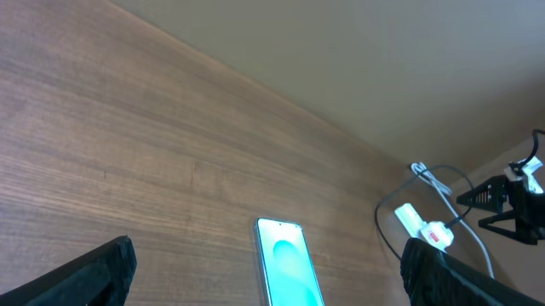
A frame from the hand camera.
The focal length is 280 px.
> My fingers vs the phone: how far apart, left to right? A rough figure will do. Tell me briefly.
Estimate: 20 millimetres right.
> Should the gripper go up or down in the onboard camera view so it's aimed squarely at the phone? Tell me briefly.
Camera frame says down.
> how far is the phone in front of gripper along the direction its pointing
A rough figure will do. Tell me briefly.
131 millimetres more.
